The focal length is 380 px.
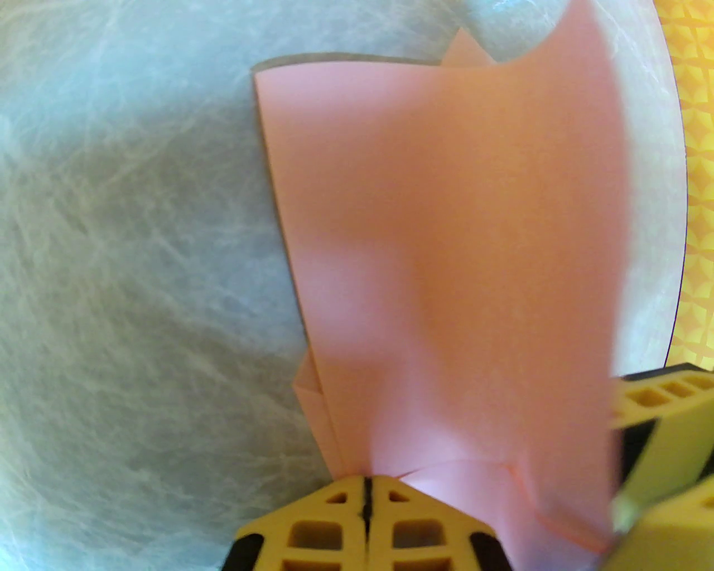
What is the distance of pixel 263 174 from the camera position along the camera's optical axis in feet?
0.200

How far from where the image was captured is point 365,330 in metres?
0.077

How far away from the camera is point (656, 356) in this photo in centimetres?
32.2

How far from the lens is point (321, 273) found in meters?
0.071

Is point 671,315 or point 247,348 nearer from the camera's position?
point 247,348

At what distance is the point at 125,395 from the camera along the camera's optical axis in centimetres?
5.6

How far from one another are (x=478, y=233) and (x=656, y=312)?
0.308 meters

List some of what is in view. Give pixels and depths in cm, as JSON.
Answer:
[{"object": "thin pale-pink paper sheet", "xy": [446, 223], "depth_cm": 7.9}, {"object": "folded pink paper", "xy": [446, 251], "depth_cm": 8.0}]

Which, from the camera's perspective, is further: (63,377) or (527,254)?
(527,254)

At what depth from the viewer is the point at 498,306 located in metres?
0.087

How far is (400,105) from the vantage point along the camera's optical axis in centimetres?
6.9

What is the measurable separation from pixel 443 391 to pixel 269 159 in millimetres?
65

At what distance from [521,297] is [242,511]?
3.37 inches

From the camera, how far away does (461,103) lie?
75mm

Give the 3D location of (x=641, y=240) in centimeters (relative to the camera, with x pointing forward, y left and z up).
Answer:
(18.4, -18.5, 3.9)

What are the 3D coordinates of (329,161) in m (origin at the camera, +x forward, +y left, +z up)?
(0.066, 0.005, 0.025)

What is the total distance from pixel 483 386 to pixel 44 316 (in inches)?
3.89

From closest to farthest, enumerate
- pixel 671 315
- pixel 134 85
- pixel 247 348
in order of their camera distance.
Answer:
1. pixel 134 85
2. pixel 247 348
3. pixel 671 315
